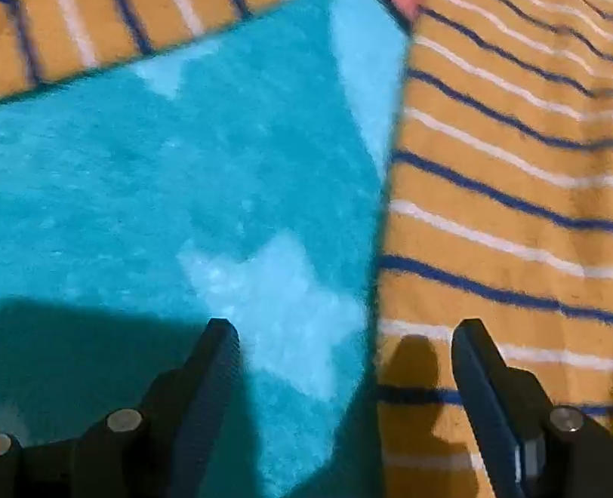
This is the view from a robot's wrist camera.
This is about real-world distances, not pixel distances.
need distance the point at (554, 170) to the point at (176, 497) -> 16.9 centimetres
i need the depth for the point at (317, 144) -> 13.8 centimetres
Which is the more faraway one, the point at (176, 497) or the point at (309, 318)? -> the point at (309, 318)
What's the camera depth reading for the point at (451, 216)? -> 14.2 centimetres
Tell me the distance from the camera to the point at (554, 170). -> 16.3 centimetres
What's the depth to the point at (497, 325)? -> 13.5 centimetres
